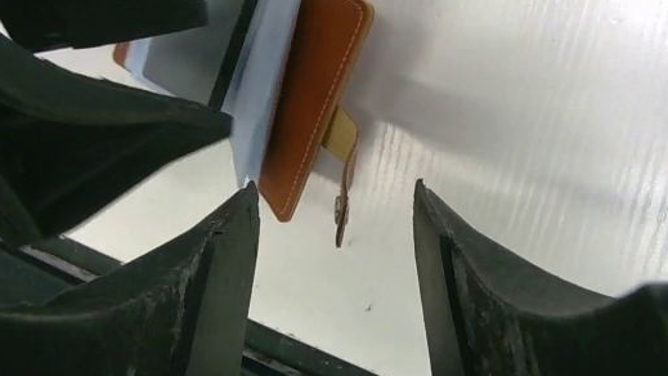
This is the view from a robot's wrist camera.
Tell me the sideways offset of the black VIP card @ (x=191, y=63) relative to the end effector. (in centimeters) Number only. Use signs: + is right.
-8
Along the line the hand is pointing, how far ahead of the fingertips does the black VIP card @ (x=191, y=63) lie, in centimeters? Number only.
11
